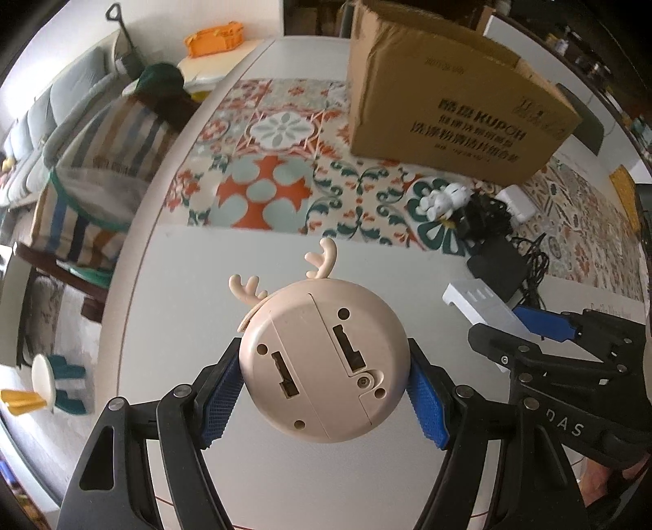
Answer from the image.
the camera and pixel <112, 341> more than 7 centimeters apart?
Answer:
Yes
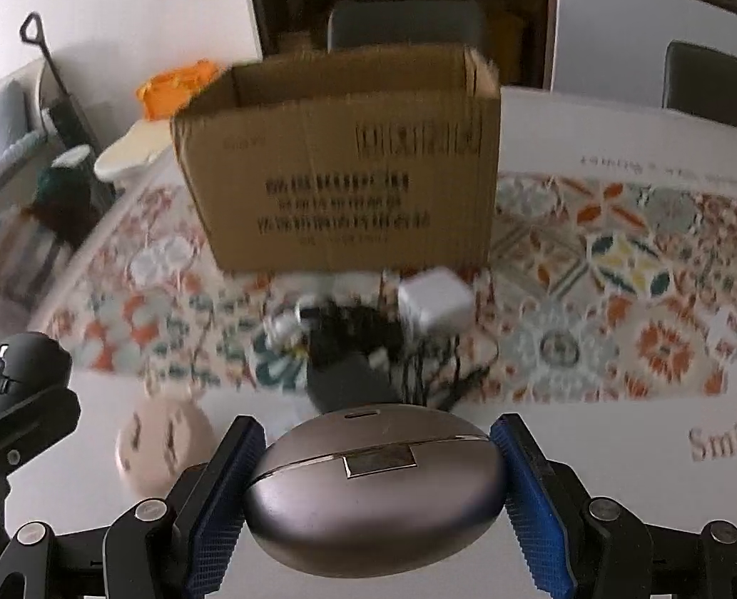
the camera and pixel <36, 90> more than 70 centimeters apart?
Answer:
Yes
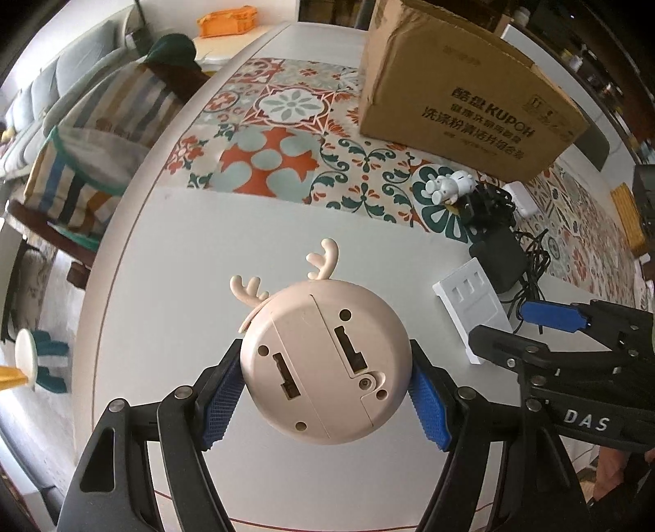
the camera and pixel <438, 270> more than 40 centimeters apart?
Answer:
No
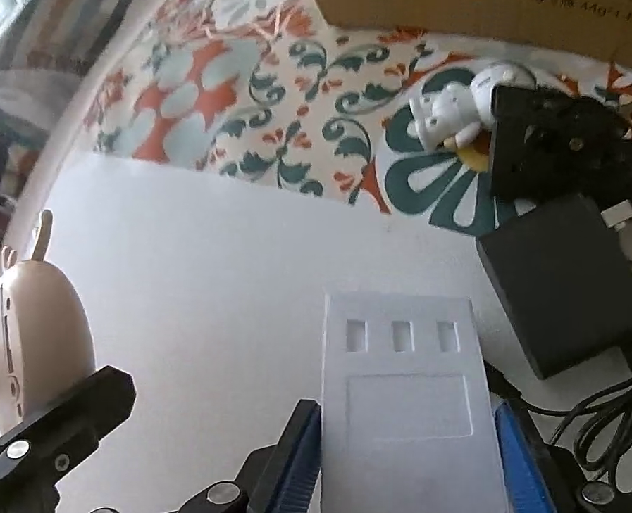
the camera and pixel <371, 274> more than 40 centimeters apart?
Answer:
No
